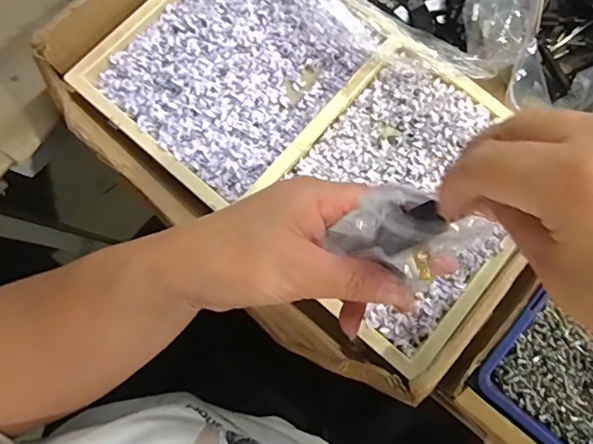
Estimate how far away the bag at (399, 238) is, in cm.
22.5
